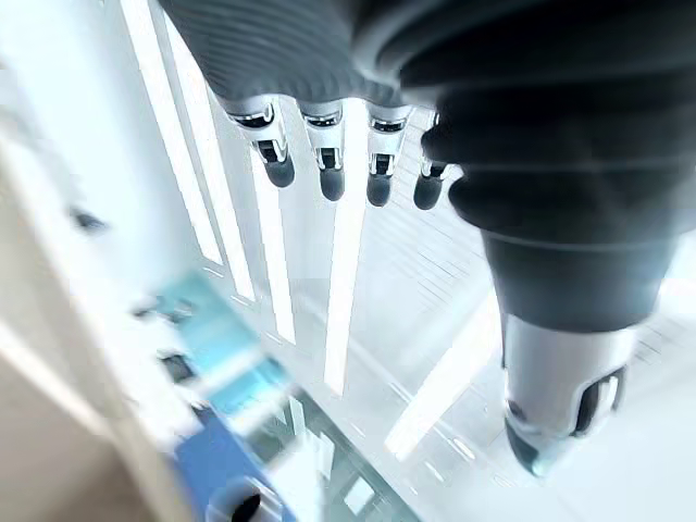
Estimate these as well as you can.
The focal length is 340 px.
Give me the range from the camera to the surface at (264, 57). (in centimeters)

The camera is 7.4 cm from the surface at (264, 57).

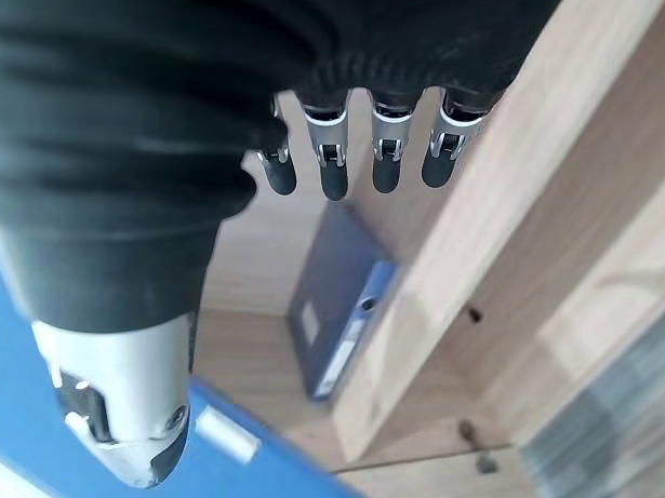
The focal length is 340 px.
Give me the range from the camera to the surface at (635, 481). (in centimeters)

The camera is 56.1 cm from the surface at (635, 481).

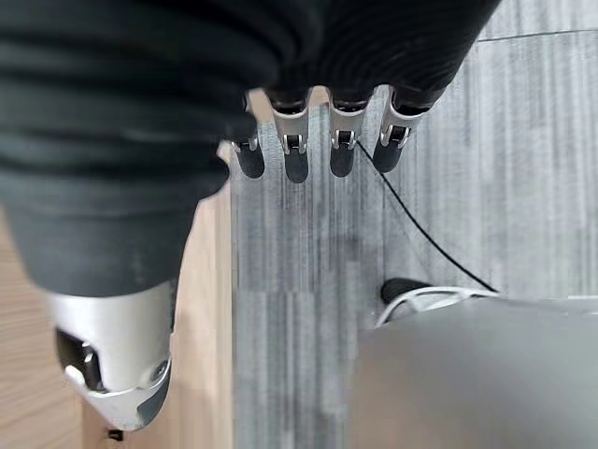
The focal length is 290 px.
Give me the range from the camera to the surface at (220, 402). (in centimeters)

The camera is 62.8 cm from the surface at (220, 402).

